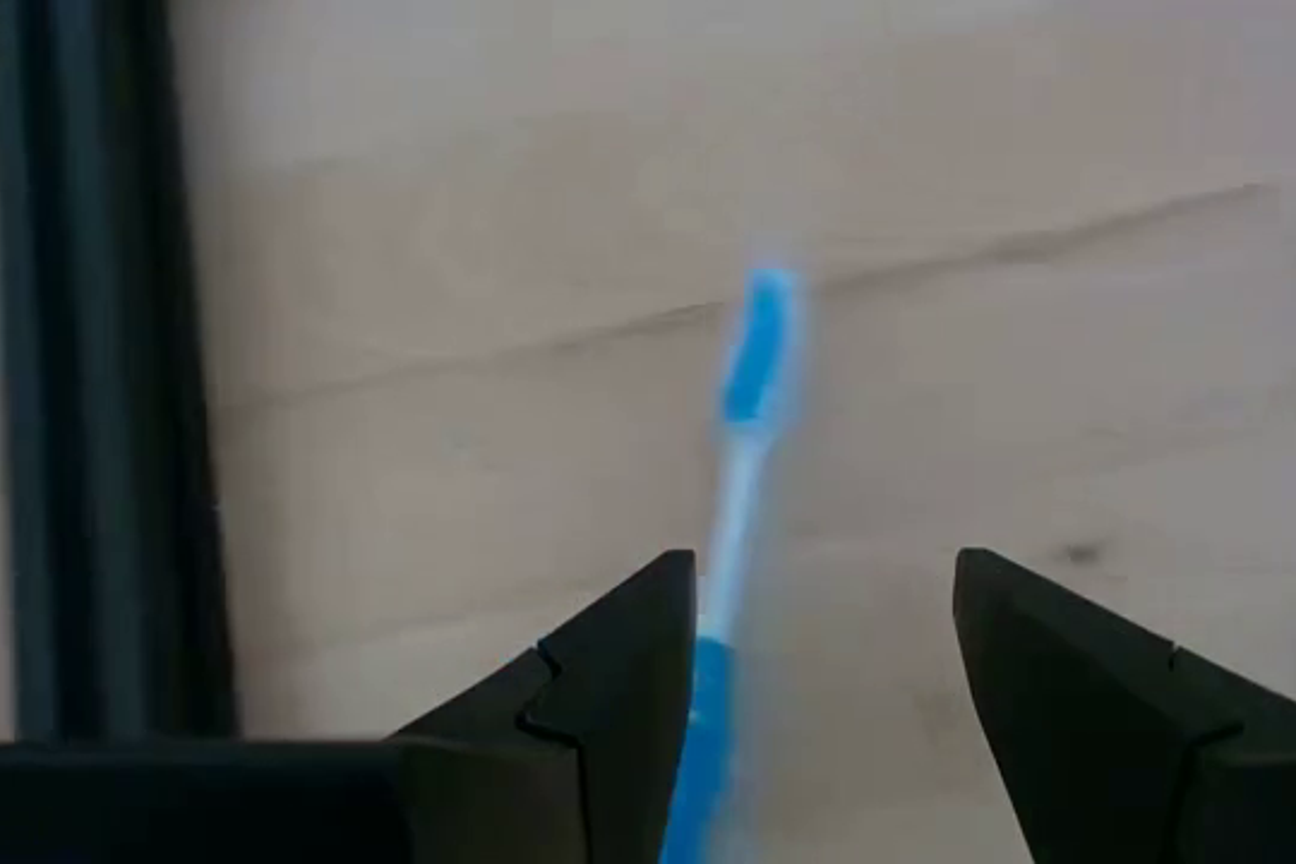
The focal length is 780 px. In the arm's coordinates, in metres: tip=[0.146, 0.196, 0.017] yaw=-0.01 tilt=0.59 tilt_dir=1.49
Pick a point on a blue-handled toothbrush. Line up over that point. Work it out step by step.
Blue-handled toothbrush: pixel (740, 478)
Going straight down, the gripper lands at: (803, 585)
Offset right in the picture ≈ -0.011 m
Offset up in the picture ≈ 0.019 m
Picture right, in the arm's axes = (cos(yaw), sin(yaw)) = (cos(-0.01), sin(-0.01)) = (1.000, -0.010)
Picture up, in the arm's axes = (-sin(yaw), cos(yaw)) = (0.010, 1.000)
Move = offset right × picture right + offset up × picture up = -0.011 × (1.000, -0.010) + 0.019 × (0.010, 1.000) = (-0.011, 0.019) m
New position = tip + move = (0.146, 0.196) + (-0.011, 0.019) = (0.135, 0.215) m
Length of the move = √((-0.011)² + 0.019²) = 0.022 m
Lined up before moving (within 0.02 m)? 0.022 ≥ 0.02, so no
